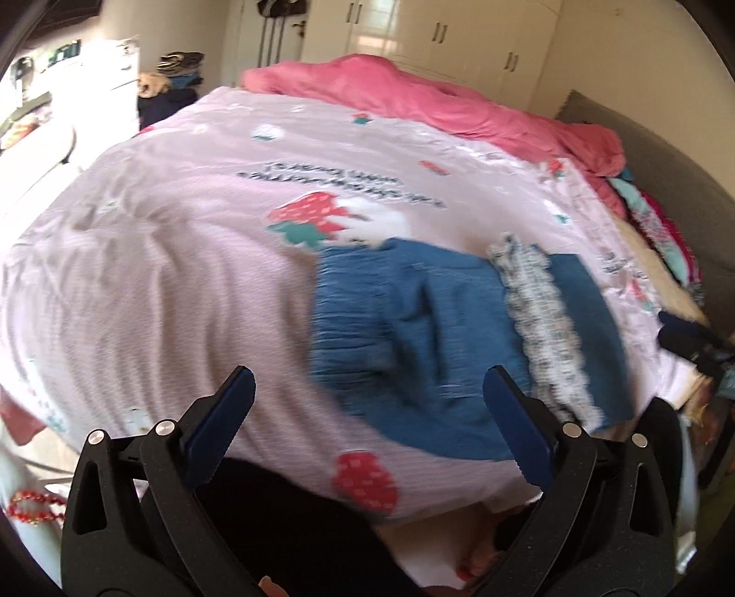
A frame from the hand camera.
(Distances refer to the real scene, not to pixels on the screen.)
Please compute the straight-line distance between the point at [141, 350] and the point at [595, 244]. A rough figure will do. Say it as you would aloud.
seven hundred fourteen millimetres
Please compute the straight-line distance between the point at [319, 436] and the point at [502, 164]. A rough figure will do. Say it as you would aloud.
seven hundred twenty millimetres
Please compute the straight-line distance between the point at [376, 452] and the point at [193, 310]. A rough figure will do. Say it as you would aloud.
one hundred fifty-two millimetres
